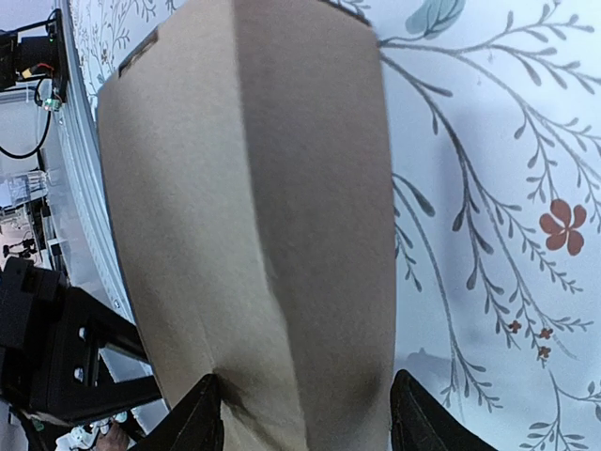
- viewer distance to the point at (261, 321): 6.6 cm
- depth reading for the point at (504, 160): 6.9 cm
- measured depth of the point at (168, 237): 7.8 cm
